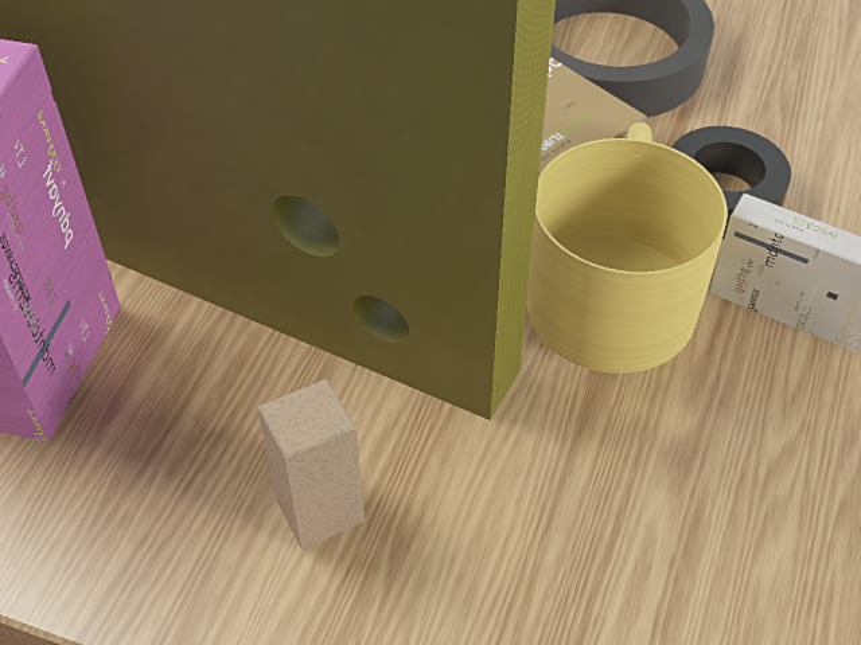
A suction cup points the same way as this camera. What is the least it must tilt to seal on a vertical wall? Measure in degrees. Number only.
50
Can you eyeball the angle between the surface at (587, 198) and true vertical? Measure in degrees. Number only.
1
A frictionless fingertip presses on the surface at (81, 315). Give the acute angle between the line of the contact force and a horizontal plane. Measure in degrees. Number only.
0
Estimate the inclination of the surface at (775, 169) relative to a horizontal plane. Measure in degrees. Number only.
0
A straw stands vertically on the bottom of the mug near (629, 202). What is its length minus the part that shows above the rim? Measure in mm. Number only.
55
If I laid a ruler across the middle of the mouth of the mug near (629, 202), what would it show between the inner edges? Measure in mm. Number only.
71
